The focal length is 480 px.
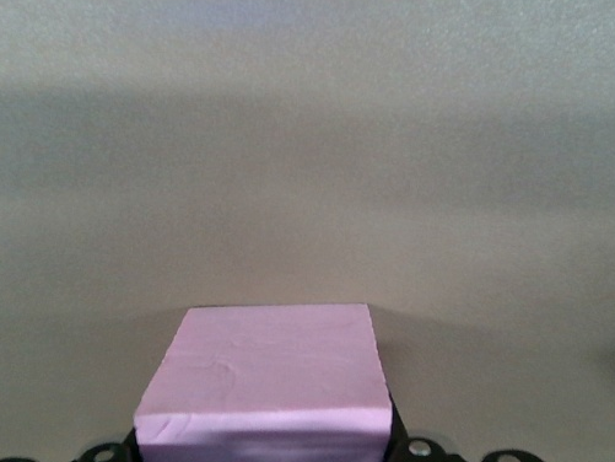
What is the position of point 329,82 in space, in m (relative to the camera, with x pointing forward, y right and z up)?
(0.144, 0.007, 0.045)

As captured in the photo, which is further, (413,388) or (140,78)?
(413,388)

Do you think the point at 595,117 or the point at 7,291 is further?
the point at 7,291

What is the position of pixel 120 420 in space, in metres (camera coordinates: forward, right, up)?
(0.186, -0.073, -0.074)

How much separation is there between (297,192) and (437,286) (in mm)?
59

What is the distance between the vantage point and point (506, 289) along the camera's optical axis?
0.164 meters

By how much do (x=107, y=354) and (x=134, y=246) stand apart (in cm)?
4.6

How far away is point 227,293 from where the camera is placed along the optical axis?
168 mm

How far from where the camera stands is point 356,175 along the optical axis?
15.3cm

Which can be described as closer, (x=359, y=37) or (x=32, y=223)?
(x=359, y=37)

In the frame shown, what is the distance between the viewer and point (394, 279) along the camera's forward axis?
164 millimetres

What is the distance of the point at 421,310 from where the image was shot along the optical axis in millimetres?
168

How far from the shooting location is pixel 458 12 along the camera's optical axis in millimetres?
137

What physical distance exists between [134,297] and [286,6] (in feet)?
0.360

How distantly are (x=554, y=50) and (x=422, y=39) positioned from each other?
0.039 meters

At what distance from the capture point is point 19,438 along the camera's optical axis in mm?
190

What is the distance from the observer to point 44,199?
0.157m

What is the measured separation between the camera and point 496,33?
0.454ft

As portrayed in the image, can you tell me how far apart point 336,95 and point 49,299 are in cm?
12.3

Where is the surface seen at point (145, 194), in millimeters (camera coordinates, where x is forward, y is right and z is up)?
(157, -53, 12)

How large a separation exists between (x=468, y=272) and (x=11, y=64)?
0.526 ft
